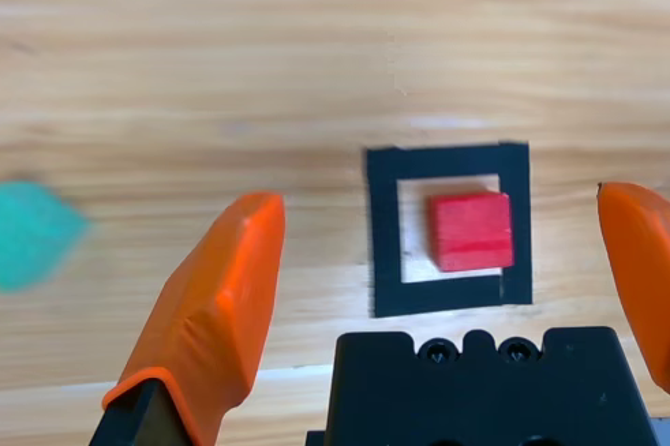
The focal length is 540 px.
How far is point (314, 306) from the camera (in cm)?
32.3
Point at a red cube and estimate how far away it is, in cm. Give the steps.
Location: (470, 224)
Edge pixels: (430, 234), (511, 229)
Size in pixels = sqrt((511 - 430)^2 + (234 - 229)^2) = 81 px
Physical size ≈ 4.5 cm
Distance = focal length * physical size / size in pixels = 540 * 4.5 / 81 = 30.0 cm
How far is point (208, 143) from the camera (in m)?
0.312
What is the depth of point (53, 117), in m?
0.302
